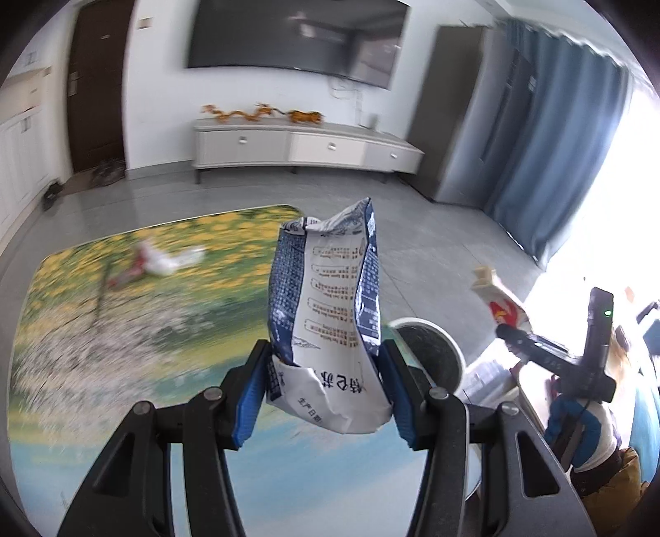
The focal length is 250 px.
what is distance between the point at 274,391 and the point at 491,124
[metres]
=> 2.407 metres.
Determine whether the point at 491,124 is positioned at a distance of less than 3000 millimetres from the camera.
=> Yes.
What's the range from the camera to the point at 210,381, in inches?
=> 9.2 inches.
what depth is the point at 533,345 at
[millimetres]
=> 197 millimetres.
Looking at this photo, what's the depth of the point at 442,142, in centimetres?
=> 172.9 centimetres.
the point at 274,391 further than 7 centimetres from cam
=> Yes.
